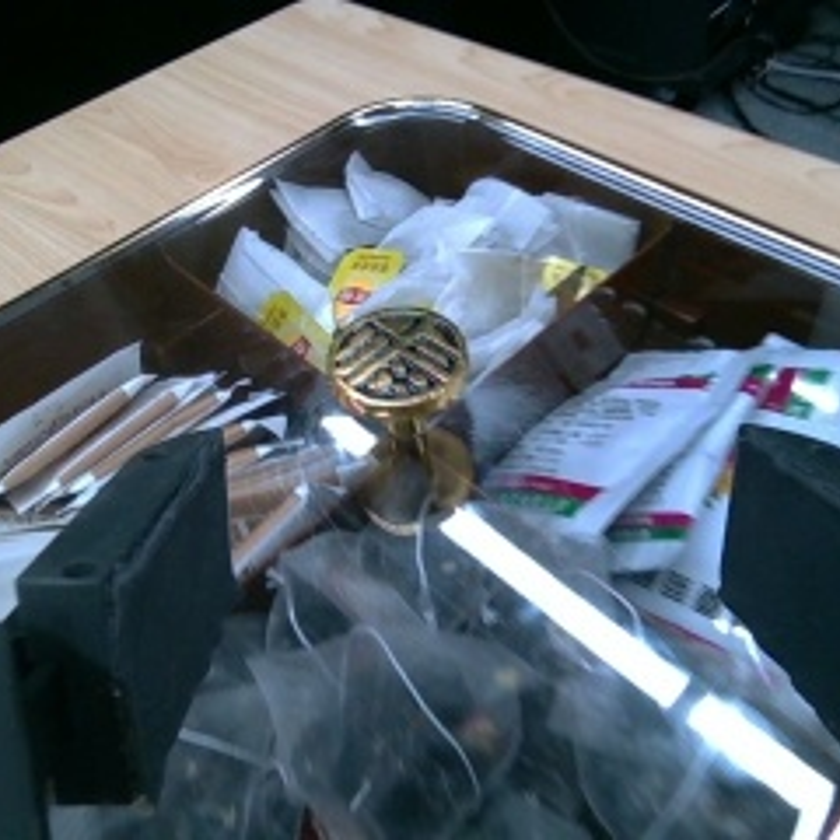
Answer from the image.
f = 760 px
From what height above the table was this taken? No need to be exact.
about 8 inches
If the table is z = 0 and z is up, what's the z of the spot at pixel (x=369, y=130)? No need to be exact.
about 2 inches
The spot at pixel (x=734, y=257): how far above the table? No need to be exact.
about 2 inches
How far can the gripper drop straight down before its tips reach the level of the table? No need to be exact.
about 5 inches
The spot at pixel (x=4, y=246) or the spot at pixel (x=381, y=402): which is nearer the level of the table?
the spot at pixel (x=4, y=246)
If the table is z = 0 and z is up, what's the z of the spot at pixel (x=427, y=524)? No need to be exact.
about 2 inches
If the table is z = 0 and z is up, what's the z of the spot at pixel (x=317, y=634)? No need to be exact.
about 2 inches
